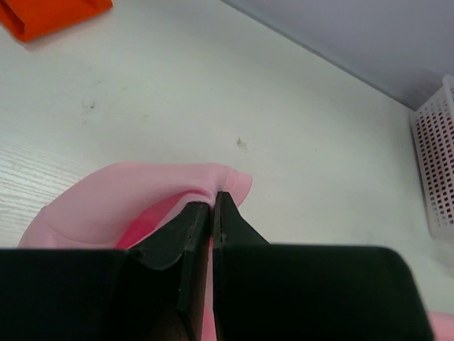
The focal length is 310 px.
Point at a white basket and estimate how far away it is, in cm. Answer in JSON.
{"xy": [451, 190], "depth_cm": 52.6}
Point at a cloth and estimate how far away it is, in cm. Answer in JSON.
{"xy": [36, 1], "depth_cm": 32.0}
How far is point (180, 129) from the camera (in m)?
0.384
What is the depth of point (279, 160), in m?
0.445
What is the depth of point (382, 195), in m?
0.529
